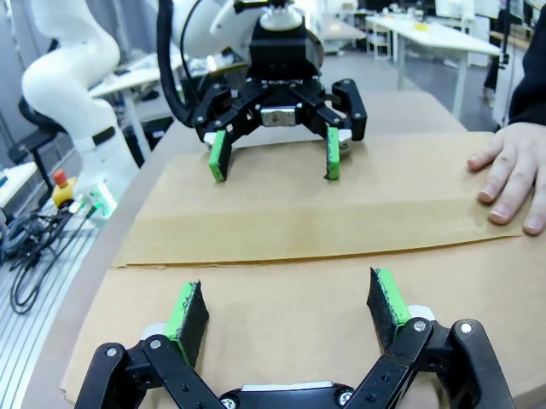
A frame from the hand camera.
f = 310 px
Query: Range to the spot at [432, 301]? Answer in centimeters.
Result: 14.1
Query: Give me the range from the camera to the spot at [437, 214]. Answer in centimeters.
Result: 18.7
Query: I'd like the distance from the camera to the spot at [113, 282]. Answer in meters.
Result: 0.180
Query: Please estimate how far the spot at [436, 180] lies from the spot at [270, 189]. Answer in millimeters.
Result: 127
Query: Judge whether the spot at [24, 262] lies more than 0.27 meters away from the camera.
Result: Yes
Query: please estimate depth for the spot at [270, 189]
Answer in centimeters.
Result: 23.0
